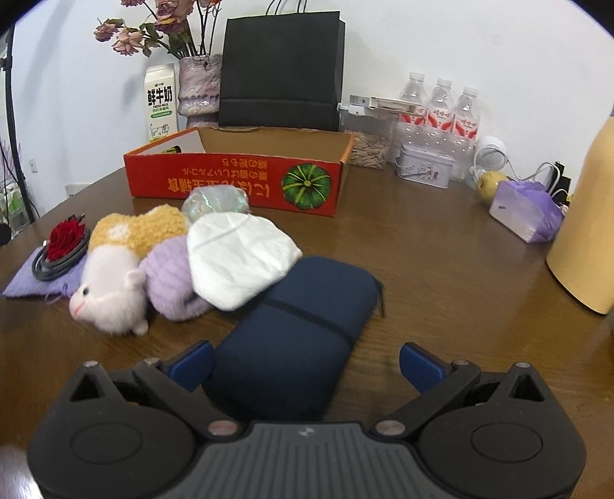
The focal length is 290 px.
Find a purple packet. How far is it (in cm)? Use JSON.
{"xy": [526, 211], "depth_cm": 34.3}
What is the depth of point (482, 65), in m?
0.41
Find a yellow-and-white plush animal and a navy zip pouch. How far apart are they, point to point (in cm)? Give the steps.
Yellow-and-white plush animal: pixel (115, 276), depth ≈ 16.3 cm
Navy zip pouch: pixel (292, 338), depth ≈ 16.0 cm
Offset across the image ≈ 12.8 cm
Depth offset = 16.3 − 16.0 = 0.3 cm
Total distance = √(offset across the image² + depth offset²) = √(12.8² + 0.3²) = 12.8 cm
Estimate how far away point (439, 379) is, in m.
0.09
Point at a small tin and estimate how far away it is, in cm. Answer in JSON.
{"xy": [424, 169], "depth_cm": 48.1}
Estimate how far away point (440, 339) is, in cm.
20.0
